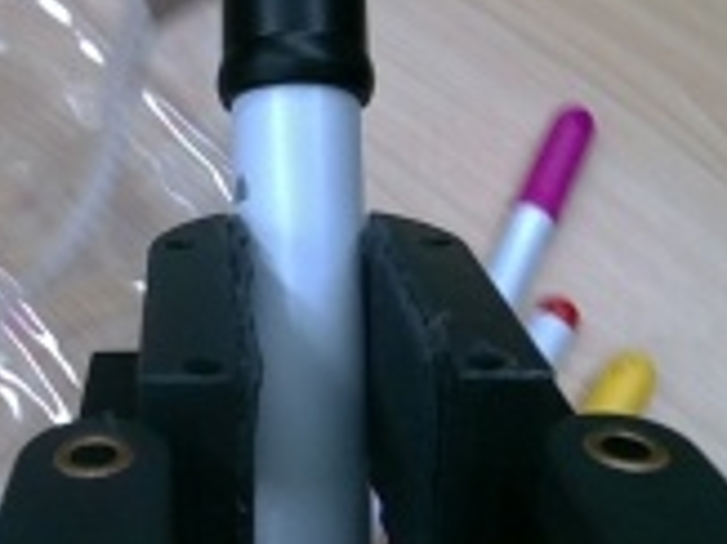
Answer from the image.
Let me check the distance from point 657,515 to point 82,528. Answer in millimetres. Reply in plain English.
The real-world distance between point 657,515 and point 82,528 is approximately 39mm.
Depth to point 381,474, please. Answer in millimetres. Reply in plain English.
Point 381,474 is at a depth of 99mm.
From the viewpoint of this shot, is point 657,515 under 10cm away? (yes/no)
yes
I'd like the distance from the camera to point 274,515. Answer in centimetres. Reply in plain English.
Point 274,515 is at a depth of 10.4cm.
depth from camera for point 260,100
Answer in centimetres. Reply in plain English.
Point 260,100 lies at roughly 12.2cm from the camera.
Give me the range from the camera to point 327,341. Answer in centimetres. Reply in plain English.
The depth of point 327,341 is 11.3cm.
